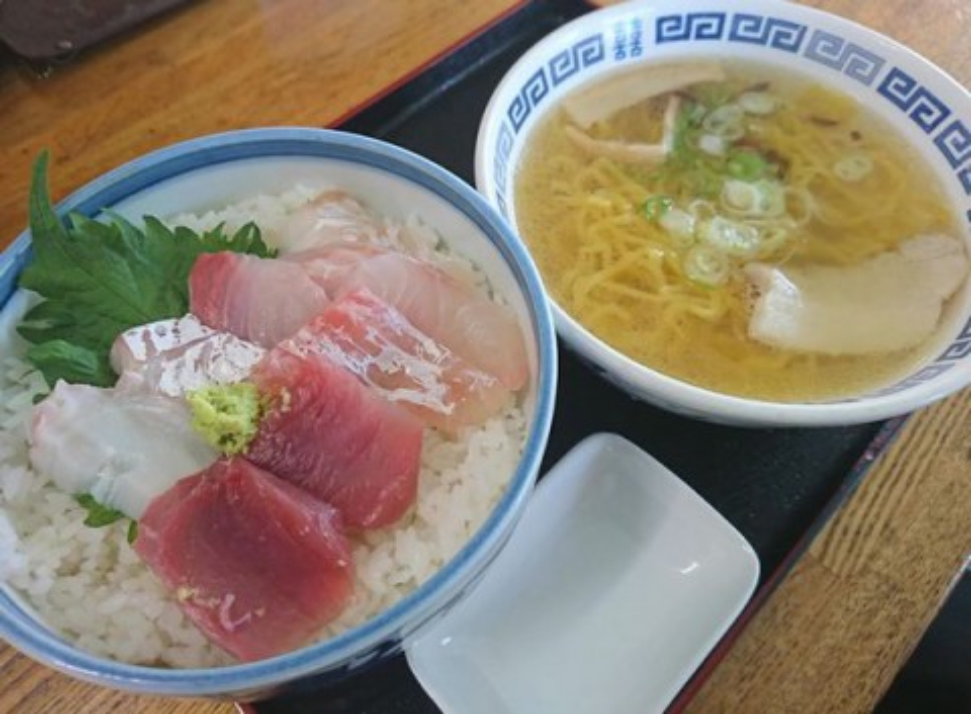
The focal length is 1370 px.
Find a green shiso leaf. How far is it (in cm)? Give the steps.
Pixel: (106, 282)
Edge pixels: (19, 326), (253, 225)
Size in pixels = sqrt((253 - 19)**2 + (326 - 225)**2) = 255 px
Actual size ~ 7.3 cm
Depth = focal length * actual size / size in pixels = 1370 * 7.3 / 255 = 39.2 cm
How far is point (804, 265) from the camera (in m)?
0.451
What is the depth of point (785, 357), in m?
0.425
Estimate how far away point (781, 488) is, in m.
0.413
